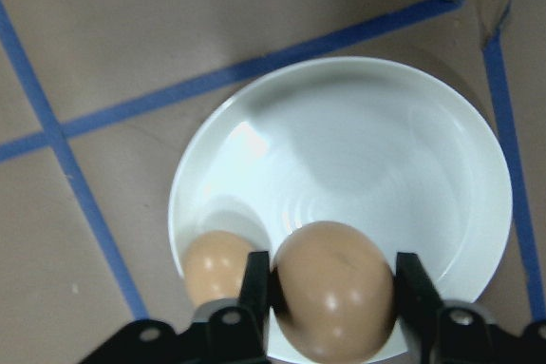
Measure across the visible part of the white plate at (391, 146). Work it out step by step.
Physical span ≈ 17.2 cm
Edge pixels: (182, 157), (510, 187)
Span in pixels = √((510 − 182)² + (187 − 157)²) = 329 px
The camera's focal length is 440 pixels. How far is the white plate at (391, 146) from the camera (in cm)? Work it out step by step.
Distance from the camera = focal length × physical span ÷ span in pixels = 440 × 17.2 ÷ 329 = 23.0 cm
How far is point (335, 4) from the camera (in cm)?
22.3
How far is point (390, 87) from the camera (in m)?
0.224
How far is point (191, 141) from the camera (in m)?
0.242
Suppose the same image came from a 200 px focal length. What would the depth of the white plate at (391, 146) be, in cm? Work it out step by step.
Distance from the camera = focal length × physical span ÷ span in pixels = 200 × 17.2 ÷ 329 = 10.5 cm
